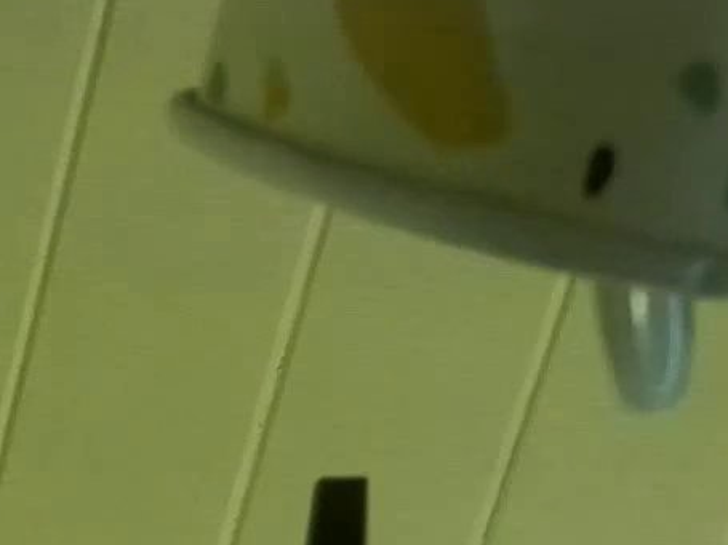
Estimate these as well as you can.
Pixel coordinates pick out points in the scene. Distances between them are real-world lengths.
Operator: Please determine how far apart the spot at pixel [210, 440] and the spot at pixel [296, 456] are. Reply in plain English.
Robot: Somewhere around 0.029 meters.
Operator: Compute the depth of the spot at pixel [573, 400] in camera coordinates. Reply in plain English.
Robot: Depth: 0.383 meters.
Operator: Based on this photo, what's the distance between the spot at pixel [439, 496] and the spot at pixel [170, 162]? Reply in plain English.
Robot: Roughly 0.140 meters in a straight line.
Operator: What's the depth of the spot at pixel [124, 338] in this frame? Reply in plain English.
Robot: 0.385 meters.
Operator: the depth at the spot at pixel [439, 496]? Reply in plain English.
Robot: The depth is 0.388 meters.
